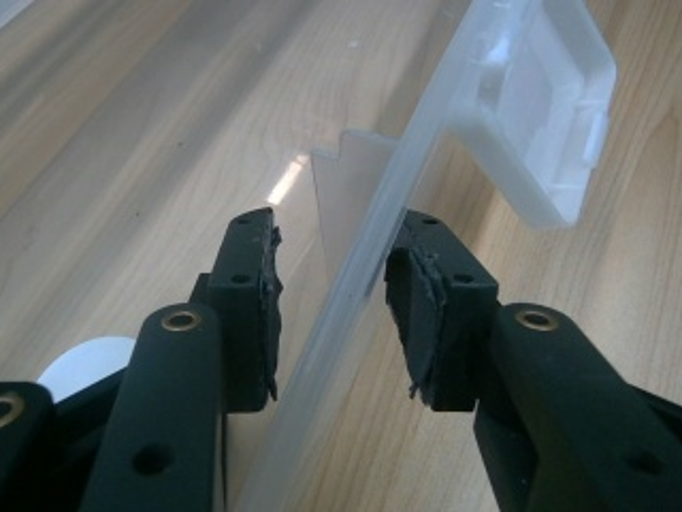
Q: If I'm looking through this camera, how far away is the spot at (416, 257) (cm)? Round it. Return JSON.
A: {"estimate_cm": 9}
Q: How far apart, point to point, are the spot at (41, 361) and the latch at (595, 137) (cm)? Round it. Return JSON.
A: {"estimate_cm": 21}
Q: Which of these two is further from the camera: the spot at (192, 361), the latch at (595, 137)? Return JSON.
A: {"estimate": "latch at (595, 137)"}
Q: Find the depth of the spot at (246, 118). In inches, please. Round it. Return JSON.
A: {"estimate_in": 9}
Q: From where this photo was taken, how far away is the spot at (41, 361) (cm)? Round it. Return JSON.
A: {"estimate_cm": 17}
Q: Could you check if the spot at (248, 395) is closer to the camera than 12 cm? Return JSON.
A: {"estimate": true}
